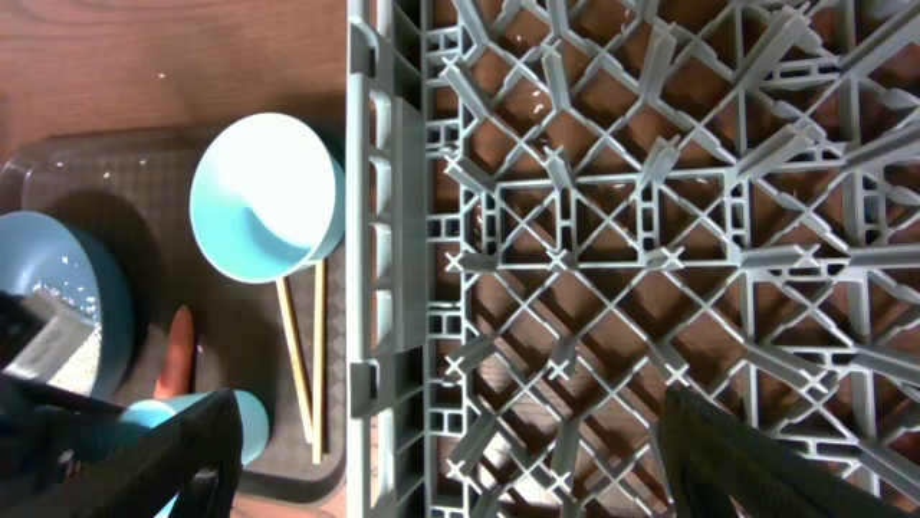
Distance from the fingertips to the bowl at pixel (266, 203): 13 inches.
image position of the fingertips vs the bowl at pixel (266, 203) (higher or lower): Lower.
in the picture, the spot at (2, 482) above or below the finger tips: Below.
